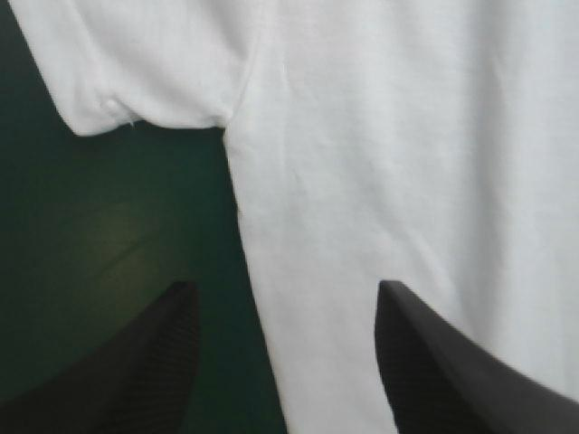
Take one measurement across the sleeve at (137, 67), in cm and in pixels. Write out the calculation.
True span ~ 8.4 cm
Edge pixels: (38, 67), (250, 67)
Span in pixels = 250 - 38 = 212 px
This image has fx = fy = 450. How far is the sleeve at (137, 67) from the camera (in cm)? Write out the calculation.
Distance from the camera = focal length * true span / span in pixels = 450 * 8.4 / 212 = 17.8 cm
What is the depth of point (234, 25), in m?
0.180
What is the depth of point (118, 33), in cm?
18.1
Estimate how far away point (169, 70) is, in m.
0.183
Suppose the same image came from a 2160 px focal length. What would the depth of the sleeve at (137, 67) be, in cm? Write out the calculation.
Distance from the camera = focal length * true span / span in pixels = 2160 * 8.4 / 212 = 85.6 cm
